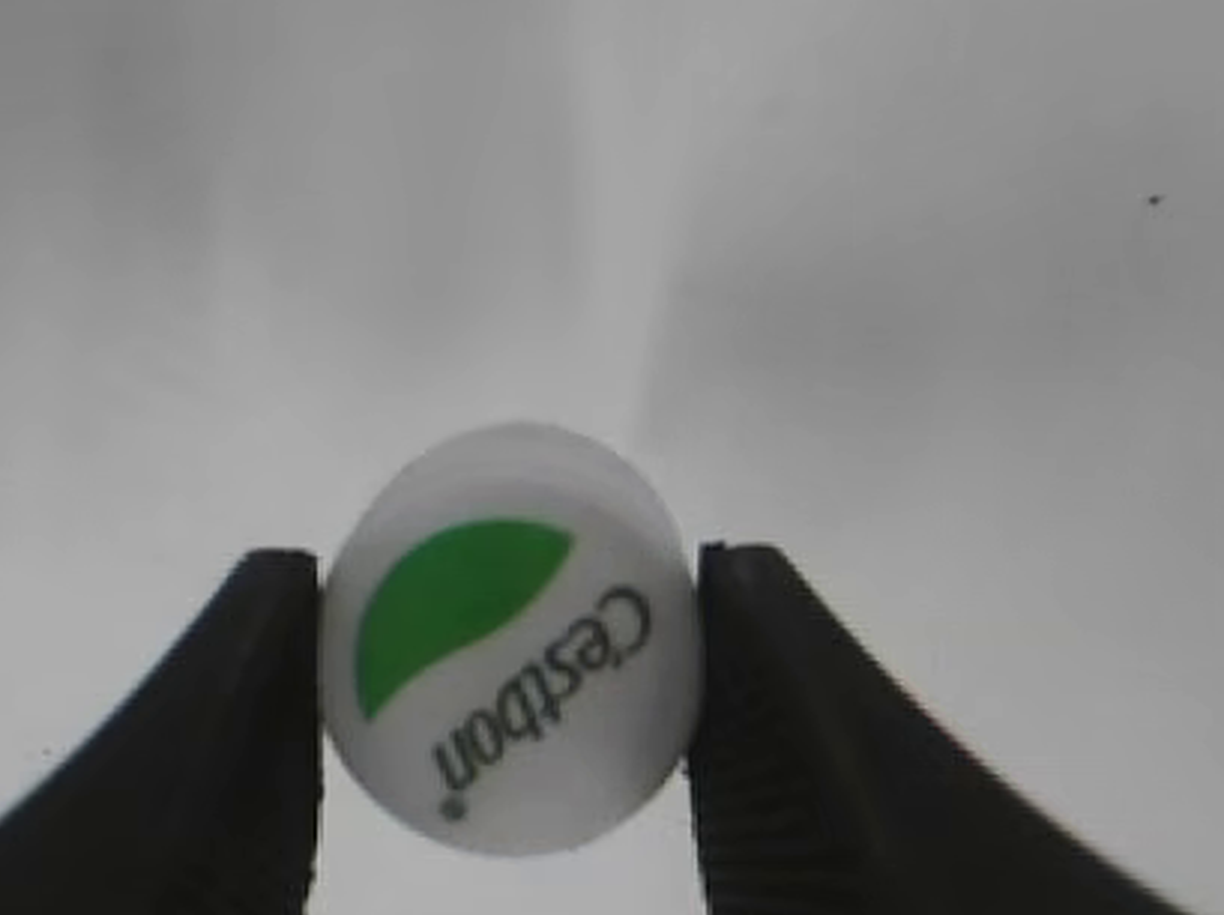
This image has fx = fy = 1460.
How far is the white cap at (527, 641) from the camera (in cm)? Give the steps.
Physical size ≈ 2.8 cm
Edge pixels: (321, 641), (701, 641)
Size in pixels = 701 - 321 = 380 px
Distance = focal length * physical size / size in pixels = 1460 * 2.8 / 380 = 10.8 cm
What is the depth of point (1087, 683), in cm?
15.4
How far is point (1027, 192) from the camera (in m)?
0.147
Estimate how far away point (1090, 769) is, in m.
0.155
